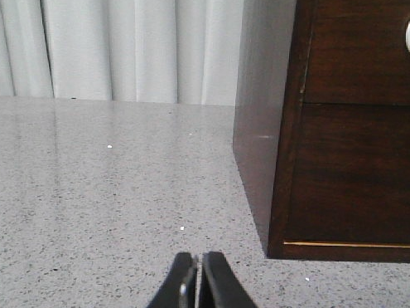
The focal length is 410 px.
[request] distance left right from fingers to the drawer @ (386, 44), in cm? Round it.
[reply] 11 centimeters right
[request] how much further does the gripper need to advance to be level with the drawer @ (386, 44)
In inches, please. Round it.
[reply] ~6 inches
